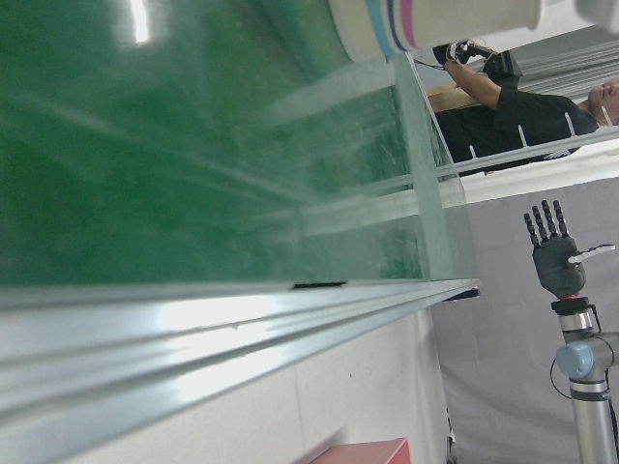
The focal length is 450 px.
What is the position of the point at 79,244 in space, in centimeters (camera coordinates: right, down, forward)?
(-3.4, 0.2, 6.6)

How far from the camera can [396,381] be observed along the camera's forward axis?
98.3 centimetres

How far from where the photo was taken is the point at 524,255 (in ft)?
4.916

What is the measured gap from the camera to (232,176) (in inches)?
4.16

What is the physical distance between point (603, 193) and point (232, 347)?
164.7cm

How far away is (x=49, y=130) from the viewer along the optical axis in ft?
0.216

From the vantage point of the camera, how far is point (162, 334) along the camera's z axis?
0.077m

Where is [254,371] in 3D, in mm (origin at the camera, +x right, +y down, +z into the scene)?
(-13, 32, 101)

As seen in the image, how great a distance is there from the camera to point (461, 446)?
152.9 cm

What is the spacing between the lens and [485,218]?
1.556 metres

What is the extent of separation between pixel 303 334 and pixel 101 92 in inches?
3.07

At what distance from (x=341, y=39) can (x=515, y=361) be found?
1.505m

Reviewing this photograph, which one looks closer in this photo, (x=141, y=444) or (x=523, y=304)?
(x=141, y=444)

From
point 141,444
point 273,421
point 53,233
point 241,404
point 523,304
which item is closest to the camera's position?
point 53,233

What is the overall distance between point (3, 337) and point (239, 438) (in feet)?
1.350

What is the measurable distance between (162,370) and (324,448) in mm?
584

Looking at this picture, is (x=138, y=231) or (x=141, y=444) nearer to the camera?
(x=138, y=231)

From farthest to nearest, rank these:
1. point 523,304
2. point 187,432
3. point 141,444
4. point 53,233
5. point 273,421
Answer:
point 523,304
point 273,421
point 187,432
point 141,444
point 53,233

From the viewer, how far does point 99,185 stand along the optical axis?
71 millimetres

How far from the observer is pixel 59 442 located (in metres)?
0.057

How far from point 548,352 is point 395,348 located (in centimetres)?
73.0

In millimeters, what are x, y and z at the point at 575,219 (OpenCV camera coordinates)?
(865, -39, 1455)

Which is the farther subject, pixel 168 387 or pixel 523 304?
pixel 523 304
